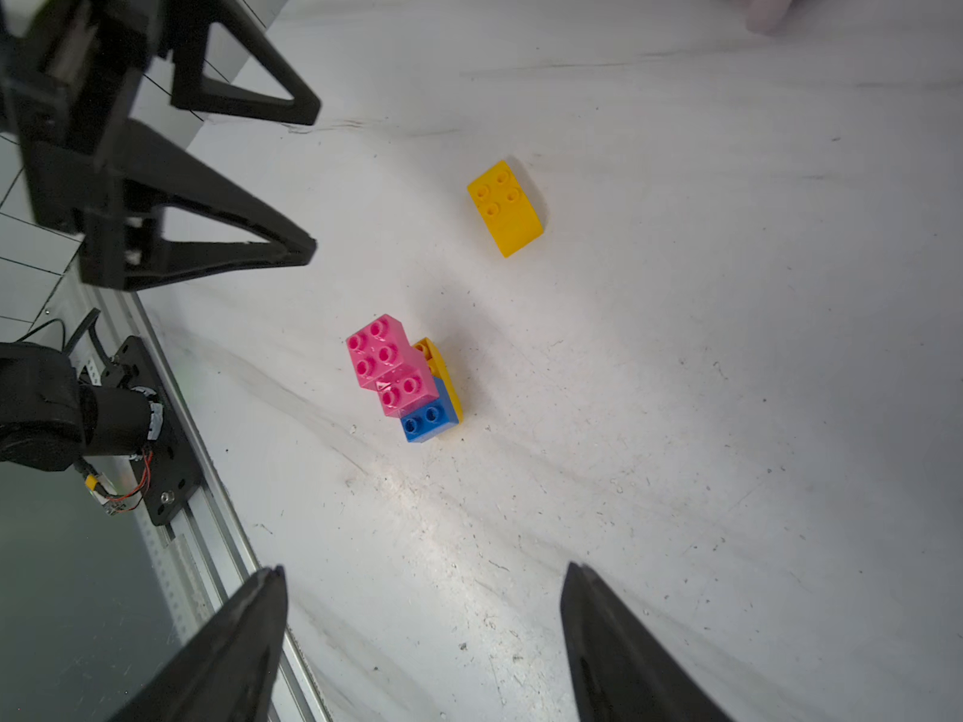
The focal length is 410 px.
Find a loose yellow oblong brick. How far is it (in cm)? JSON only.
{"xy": [505, 209], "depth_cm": 28.4}
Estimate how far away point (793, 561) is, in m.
0.203
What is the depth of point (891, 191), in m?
0.210
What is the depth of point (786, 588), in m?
0.202
